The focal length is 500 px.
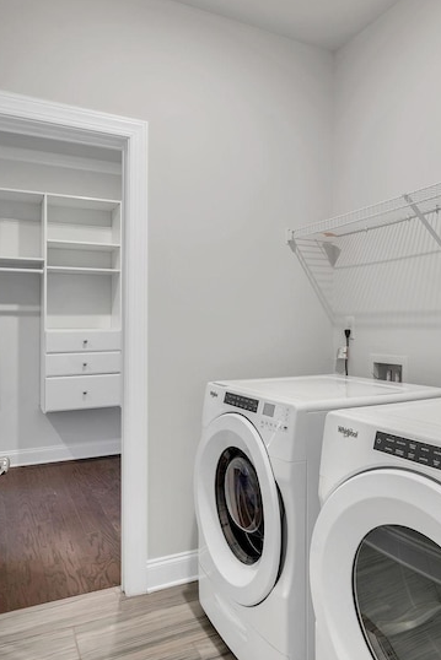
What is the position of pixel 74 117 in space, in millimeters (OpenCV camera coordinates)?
(-558, -812, 1991)

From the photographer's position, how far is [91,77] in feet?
6.70

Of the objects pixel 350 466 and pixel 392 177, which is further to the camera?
pixel 392 177

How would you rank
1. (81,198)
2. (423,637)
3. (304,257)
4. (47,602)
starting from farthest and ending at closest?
(81,198) → (304,257) → (47,602) → (423,637)

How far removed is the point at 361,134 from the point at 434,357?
3.69 feet

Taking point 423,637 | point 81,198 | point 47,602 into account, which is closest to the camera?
point 423,637

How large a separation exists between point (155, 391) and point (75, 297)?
7.93 feet

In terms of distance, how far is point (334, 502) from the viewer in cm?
111

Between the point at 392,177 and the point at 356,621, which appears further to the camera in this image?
the point at 392,177

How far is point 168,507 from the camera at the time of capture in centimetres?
212

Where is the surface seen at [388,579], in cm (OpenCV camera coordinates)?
(37, 56, 106)

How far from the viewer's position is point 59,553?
8.24 feet

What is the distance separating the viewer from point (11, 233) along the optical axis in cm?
406

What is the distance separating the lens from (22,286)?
4.16 metres

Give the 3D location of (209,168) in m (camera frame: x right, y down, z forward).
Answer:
(-0.05, -0.71, 2.26)

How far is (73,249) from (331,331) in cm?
257

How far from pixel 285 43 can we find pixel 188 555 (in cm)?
242

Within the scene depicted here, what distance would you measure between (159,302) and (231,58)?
1.17 m

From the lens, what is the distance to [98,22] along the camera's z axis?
6.78 ft

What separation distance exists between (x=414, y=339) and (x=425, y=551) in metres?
1.18

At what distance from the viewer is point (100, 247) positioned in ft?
13.4

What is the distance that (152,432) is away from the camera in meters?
2.10
